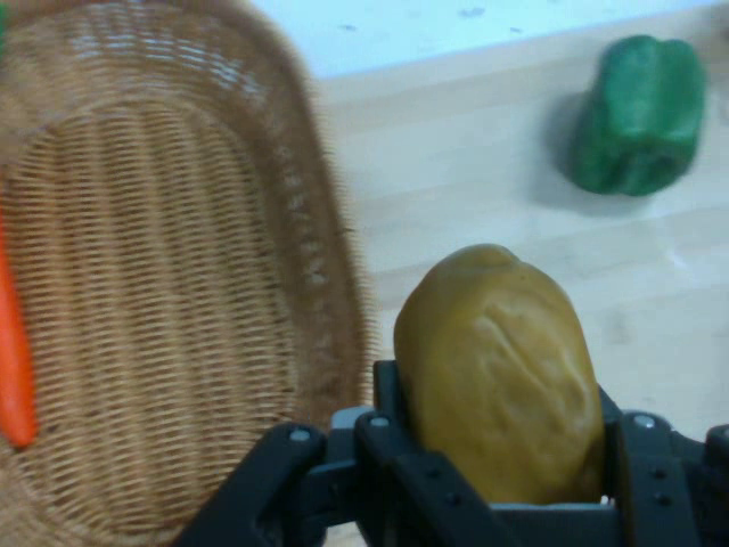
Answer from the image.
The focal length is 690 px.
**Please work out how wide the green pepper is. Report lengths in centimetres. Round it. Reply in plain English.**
Somewhere near 7 centimetres.

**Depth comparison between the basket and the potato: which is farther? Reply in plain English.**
The basket is further away.

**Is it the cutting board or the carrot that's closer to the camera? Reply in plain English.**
The carrot, by the look of it.

